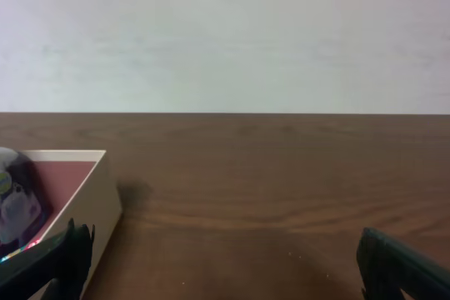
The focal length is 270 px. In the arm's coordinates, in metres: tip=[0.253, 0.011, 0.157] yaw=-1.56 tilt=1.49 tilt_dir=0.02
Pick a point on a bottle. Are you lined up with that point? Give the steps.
Bottle: pixel (4, 207)
Going straight down, the gripper lands: below the picture
Gap right in the picture ≈ -0.232 m
Gap up in the picture ≈ 0.143 m
Picture right, in the arm's axes = (cos(yaw), sin(yaw)) = (cos(-1.56), sin(-1.56)) = (0.011, -1.000)
Picture up, in the arm's axes = (-sin(yaw), cos(yaw)) = (1.000, 0.011)
Move = gap right × picture right + gap up × picture up = -0.232 × (0.011, -1.000) + 0.143 × (1.000, 0.011) = (0.140, 0.234) m
New position = tip + move = (0.253, 0.011) + (0.140, 0.234) = (0.393, 0.245) m
Distance to move = √(0.140² + 0.234²) = 0.273 m
Lined up (within 0.02 m)? 0.273 ≥ 0.02, so no
